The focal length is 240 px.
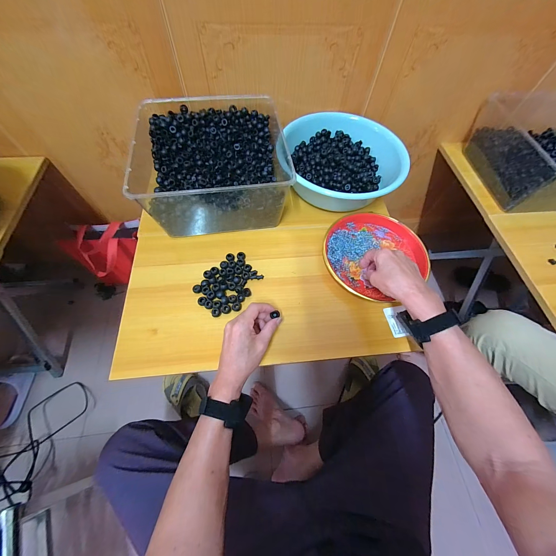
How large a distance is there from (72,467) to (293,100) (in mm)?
1130

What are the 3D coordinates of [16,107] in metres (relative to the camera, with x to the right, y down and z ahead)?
(-0.539, -0.351, 0.494)

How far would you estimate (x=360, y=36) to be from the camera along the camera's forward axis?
18.45 inches

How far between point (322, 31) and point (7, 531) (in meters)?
1.063

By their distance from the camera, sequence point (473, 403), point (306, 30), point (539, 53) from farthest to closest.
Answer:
point (539, 53)
point (306, 30)
point (473, 403)

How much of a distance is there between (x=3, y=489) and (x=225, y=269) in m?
0.834

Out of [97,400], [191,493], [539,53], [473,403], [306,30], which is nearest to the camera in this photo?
[191,493]

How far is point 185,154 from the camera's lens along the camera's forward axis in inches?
20.60

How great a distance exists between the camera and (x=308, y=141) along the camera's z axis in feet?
2.003

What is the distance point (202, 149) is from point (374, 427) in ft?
2.401

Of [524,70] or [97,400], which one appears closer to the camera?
[524,70]

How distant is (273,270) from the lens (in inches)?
20.18

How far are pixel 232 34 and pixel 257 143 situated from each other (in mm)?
184

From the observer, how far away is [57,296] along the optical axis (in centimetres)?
94.8

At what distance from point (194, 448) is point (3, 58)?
0.720 metres

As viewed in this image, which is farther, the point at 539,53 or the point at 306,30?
the point at 539,53

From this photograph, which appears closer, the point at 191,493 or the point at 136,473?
the point at 191,493

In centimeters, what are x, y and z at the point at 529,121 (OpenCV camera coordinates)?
(66.7, -41.6, 63.4)

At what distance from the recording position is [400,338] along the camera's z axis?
451mm

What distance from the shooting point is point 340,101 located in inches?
22.78

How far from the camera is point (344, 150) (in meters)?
0.597

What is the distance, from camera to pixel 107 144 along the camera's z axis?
59.1 cm

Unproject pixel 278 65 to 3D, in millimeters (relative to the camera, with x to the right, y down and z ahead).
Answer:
(1, -446, 503)
